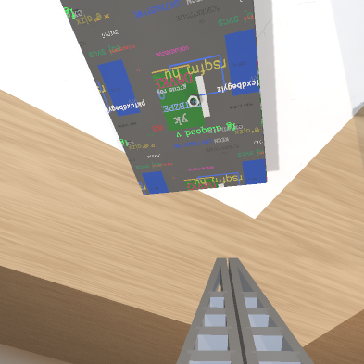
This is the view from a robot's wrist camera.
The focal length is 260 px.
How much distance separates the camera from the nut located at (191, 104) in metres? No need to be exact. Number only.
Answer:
0.24
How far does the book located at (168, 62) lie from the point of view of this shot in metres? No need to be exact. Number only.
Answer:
0.22
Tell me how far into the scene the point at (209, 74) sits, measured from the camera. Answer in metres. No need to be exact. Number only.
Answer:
0.22
